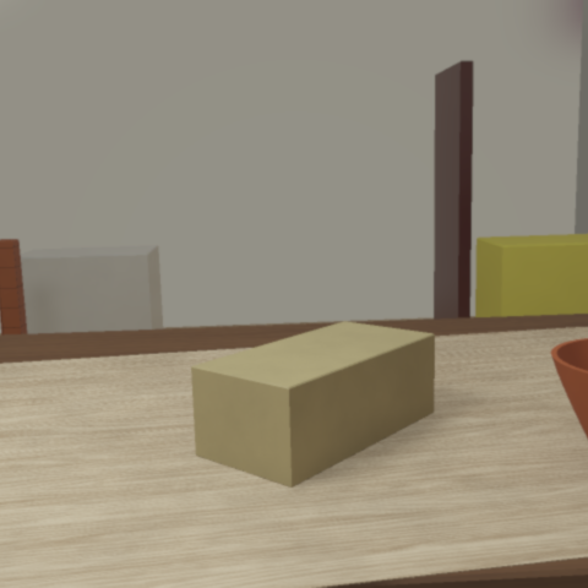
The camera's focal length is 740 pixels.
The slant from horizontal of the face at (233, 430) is 90°.
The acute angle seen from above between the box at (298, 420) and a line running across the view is 50°.
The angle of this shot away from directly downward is 80°.
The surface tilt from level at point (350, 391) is 90°.
